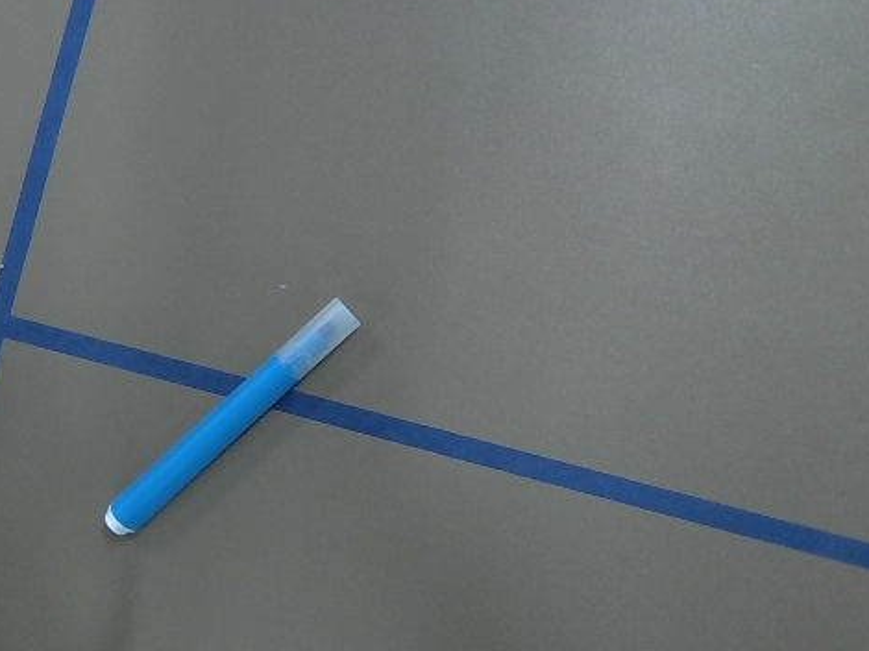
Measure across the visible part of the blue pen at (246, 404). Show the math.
Actual size ≈ 13.2 cm
Edge pixels: (110, 529), (349, 311)
Size in pixels = √((349 - 110)² + (529 - 311)²) = 323 px
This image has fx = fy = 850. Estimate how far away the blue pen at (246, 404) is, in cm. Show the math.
Distance from the camera = focal length × actual size / size in pixels = 850 × 13.2 / 323 = 34.7 cm
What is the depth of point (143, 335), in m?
0.367
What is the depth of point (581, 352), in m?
0.353
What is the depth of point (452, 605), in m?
0.347
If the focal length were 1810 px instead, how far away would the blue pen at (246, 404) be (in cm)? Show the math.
Distance from the camera = focal length × actual size / size in pixels = 1810 × 13.2 / 323 = 74.0 cm
